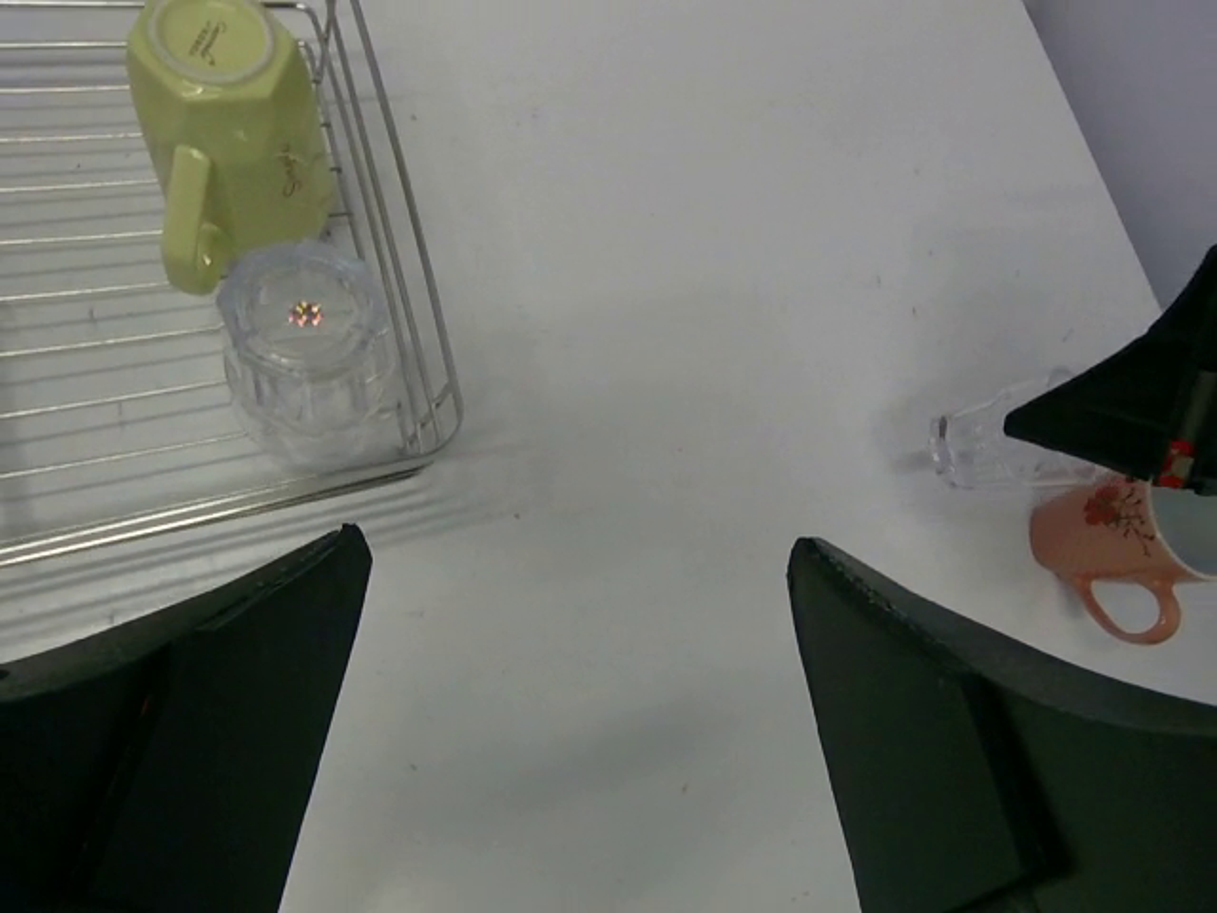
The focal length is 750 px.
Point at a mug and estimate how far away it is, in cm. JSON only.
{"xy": [217, 71], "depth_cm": 30.4}
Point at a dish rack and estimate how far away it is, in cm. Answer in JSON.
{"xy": [124, 446], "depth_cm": 38.0}
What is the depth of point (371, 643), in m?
0.388
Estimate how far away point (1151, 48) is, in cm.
66.3
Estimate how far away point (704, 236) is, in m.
0.521
